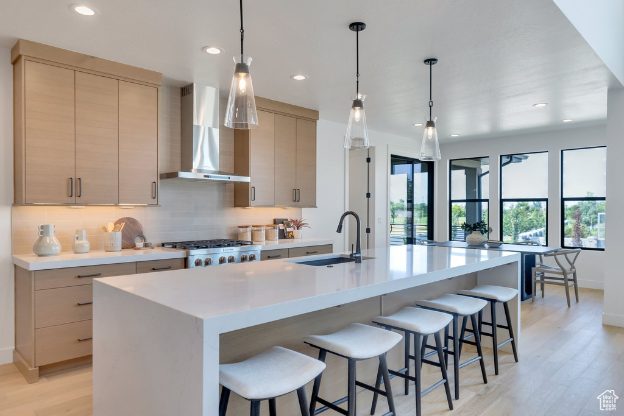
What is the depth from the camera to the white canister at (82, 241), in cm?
342.0
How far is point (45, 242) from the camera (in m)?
3.18
